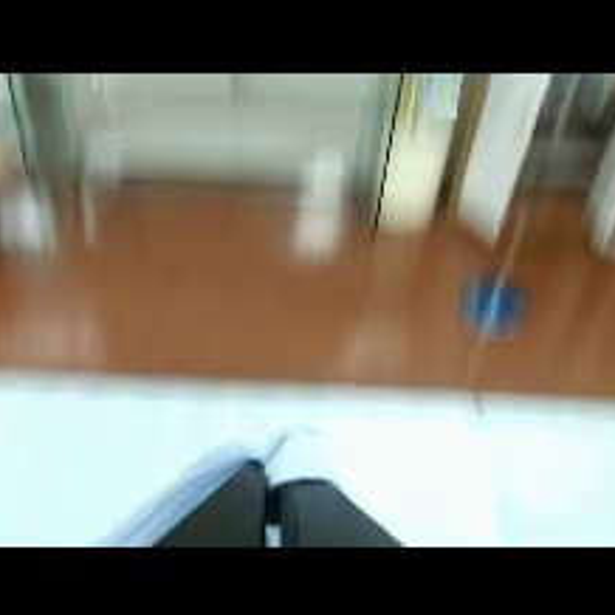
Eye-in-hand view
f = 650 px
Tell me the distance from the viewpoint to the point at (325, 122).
1.40 m
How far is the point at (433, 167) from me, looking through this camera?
1.33 m
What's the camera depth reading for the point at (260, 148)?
1.43 m
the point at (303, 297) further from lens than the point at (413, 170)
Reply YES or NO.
NO
